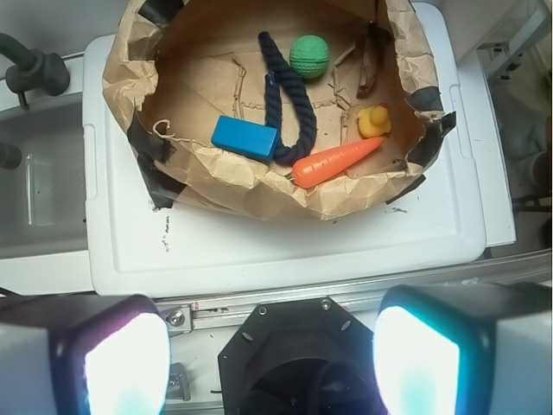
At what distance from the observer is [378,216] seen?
0.326m

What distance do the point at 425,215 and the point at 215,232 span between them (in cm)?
24.5

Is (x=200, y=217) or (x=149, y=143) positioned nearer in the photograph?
(x=149, y=143)

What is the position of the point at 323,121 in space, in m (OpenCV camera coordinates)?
(0.068, -0.100, 0.316)

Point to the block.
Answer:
(245, 137)

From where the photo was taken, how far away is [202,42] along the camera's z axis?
12.33 inches

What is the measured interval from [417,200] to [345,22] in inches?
8.55

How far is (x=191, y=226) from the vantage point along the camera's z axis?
1.078 feet

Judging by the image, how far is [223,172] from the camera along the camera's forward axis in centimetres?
19.2

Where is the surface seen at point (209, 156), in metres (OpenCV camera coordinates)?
(-0.036, -0.037, 0.190)

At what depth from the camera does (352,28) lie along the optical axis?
30.5 centimetres

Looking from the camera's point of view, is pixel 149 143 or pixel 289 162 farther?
pixel 289 162

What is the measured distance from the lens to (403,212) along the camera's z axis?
327 millimetres

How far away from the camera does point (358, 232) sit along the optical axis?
1.065ft

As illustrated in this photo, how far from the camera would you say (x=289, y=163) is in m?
0.306

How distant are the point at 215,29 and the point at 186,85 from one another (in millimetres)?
69

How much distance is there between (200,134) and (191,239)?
11.9 centimetres
